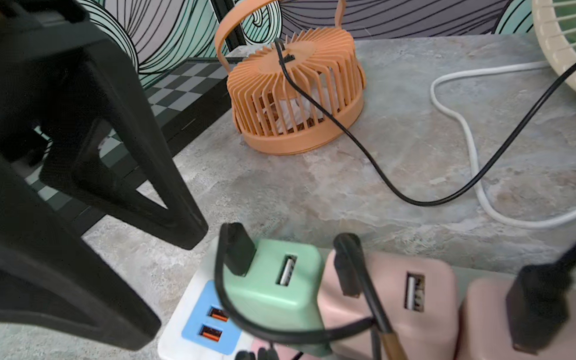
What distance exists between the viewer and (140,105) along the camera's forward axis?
0.341 ft

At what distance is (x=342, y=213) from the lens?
0.777ft

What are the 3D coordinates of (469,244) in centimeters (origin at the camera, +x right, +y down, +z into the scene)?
(10.8, 3.7, 19.3)

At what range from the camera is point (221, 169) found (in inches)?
12.90

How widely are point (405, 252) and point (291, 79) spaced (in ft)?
0.536

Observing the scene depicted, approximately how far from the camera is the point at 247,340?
14.7cm

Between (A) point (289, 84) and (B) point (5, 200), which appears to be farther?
(A) point (289, 84)

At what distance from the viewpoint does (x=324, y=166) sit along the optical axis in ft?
0.934

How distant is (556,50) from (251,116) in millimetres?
228

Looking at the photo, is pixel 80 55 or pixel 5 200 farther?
pixel 80 55

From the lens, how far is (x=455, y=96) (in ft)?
0.989

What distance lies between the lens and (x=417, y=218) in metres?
0.216

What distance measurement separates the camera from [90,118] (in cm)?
10.4

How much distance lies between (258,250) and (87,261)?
6.3 cm

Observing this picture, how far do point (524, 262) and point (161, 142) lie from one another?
0.197 metres

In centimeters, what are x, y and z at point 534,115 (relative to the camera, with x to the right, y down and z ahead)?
(18.5, -4.5, 25.5)

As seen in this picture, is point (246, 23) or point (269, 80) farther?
point (246, 23)

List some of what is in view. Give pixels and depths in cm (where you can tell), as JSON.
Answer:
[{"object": "black cable", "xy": [324, 333]}, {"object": "green adapter", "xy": [271, 296], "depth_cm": 10.7}, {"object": "whole orange fan", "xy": [293, 98], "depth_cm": 28.3}]
